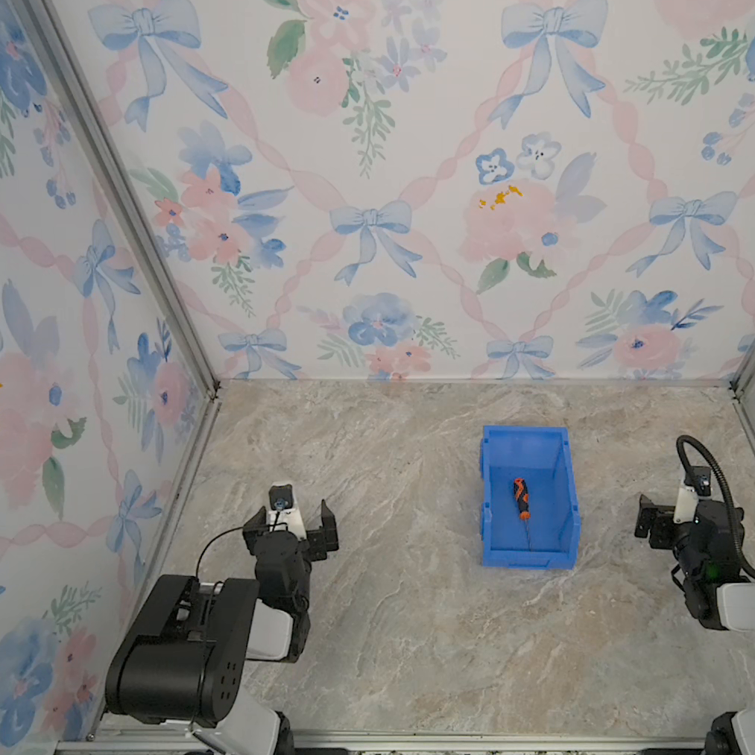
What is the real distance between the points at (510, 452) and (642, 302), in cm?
39.3
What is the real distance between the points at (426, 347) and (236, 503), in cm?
49.7
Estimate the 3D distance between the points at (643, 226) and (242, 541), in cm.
90.2
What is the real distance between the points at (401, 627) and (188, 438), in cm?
64.1
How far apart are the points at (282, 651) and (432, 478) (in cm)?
47.4
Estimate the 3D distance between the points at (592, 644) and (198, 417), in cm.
92.8
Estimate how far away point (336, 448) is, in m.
1.116
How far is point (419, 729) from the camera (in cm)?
80.0
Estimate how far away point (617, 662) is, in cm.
85.7
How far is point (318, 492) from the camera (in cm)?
105.0
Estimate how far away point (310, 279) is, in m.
1.061
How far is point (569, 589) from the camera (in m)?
0.933
